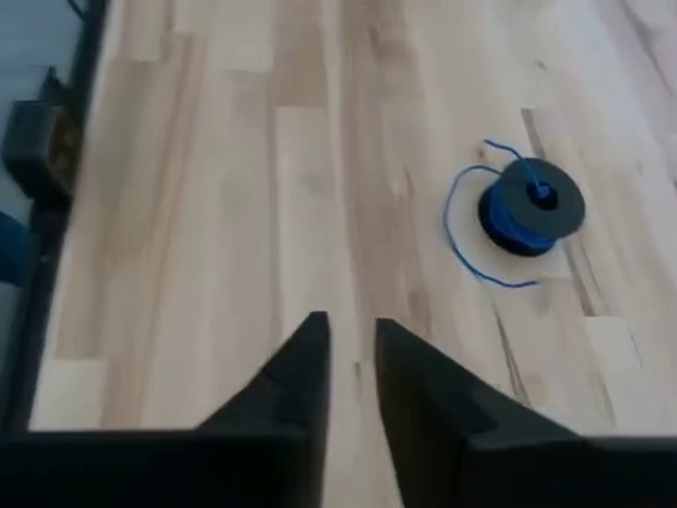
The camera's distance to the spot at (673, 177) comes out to 43 centimetres.
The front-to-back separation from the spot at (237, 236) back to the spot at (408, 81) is 10 centimetres.
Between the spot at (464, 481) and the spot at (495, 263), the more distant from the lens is the spot at (495, 263).
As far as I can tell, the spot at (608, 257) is 37 centimetres from the camera.
